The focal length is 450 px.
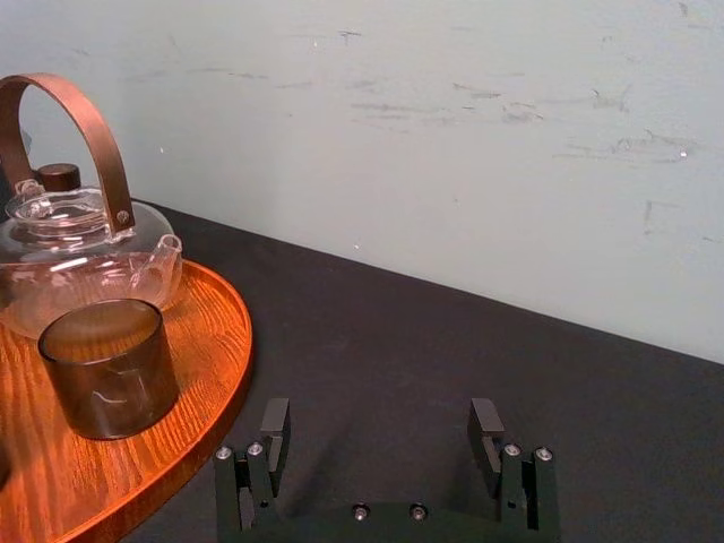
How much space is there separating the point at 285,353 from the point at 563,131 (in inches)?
10.98

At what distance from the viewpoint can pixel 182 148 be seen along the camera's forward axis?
0.55 meters

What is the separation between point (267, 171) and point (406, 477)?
36.6 cm

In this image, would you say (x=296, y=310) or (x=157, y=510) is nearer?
(x=157, y=510)

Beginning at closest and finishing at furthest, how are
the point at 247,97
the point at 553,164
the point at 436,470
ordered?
the point at 436,470, the point at 553,164, the point at 247,97

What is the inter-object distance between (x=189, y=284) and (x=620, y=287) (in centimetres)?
38.4

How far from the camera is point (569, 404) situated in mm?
303

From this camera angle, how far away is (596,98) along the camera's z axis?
333 millimetres

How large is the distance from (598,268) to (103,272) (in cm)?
39.2

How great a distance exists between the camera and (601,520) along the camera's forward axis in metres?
0.23

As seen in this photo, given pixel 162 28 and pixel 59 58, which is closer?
pixel 162 28

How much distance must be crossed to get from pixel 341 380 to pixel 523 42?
29.0 cm

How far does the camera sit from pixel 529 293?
414mm

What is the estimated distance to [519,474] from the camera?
5.80 inches

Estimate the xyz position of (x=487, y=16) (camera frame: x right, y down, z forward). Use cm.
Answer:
(9.5, -20.4, 34.3)

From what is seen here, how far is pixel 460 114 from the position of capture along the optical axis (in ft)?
1.25

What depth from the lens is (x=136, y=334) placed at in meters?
0.28

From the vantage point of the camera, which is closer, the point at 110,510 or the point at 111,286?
the point at 110,510

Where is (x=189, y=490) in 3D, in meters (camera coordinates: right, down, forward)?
(-0.094, 0.114, 0.238)

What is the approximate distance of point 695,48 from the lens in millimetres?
298

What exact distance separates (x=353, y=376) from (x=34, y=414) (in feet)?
0.67

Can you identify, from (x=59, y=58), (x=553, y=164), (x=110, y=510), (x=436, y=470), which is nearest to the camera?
(x=110, y=510)

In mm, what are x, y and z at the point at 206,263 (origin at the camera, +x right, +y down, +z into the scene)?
(-165, -16, 465)
